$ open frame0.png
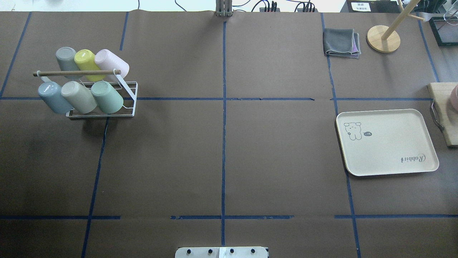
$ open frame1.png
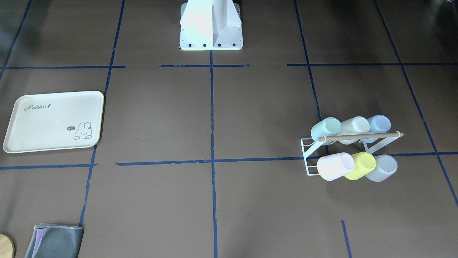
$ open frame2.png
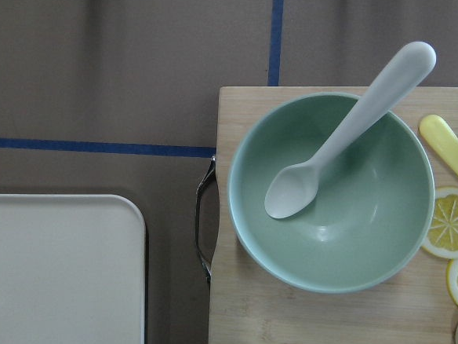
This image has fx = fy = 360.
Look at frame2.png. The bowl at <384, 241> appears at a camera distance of 25.8 centimetres.
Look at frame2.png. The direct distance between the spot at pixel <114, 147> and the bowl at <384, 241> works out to 25.5 centimetres.
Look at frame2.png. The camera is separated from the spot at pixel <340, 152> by 25.6 centimetres.
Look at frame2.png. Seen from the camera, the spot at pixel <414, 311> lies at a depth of 30.3 centimetres.
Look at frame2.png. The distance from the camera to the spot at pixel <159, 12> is 35.7 centimetres.
